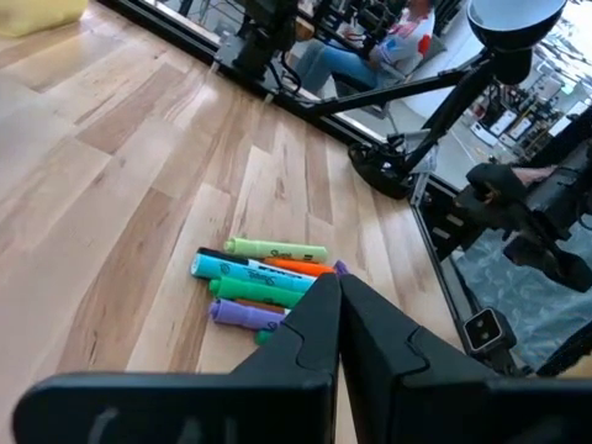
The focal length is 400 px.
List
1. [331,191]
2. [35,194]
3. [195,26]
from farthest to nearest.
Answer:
[195,26] → [331,191] → [35,194]

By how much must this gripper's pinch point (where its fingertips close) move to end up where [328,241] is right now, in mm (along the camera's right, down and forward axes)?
(28, 4, 390)

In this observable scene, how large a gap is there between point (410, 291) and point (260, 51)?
0.48 metres

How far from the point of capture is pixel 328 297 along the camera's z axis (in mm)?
88

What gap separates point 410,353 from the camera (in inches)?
2.52

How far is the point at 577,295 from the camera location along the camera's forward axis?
2.20 m

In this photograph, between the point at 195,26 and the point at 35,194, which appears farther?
the point at 195,26

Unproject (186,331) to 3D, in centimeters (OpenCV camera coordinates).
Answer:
(-8.1, 8.1, 29.9)

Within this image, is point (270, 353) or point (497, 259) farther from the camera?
point (497, 259)

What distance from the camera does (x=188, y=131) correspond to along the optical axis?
511 millimetres

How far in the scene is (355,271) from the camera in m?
0.48

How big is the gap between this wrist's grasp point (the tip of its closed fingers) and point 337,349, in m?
0.04

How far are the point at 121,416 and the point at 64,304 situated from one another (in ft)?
0.89

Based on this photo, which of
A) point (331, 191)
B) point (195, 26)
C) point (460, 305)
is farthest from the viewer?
point (195, 26)

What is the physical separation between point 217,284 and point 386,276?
25.3 cm

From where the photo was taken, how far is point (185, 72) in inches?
25.26

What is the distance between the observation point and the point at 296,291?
1.219ft

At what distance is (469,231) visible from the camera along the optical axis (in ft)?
2.97

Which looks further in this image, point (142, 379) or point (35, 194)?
point (35, 194)

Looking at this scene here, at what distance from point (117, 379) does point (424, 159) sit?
29.99 inches

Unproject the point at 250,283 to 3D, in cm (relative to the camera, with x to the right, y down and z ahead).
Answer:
(-3.9, 5.3, 35.0)

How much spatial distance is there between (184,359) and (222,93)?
48.8cm

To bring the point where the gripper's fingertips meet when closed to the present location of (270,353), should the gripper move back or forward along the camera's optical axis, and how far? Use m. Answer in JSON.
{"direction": "back", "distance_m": 0.046}

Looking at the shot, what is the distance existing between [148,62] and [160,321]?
44.6cm

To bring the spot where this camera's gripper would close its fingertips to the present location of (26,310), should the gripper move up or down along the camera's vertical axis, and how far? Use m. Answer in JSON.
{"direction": "down", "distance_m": 0.035}

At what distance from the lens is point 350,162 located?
0.74 meters

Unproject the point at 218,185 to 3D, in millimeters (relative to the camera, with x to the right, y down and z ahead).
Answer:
(-88, -41, 460)
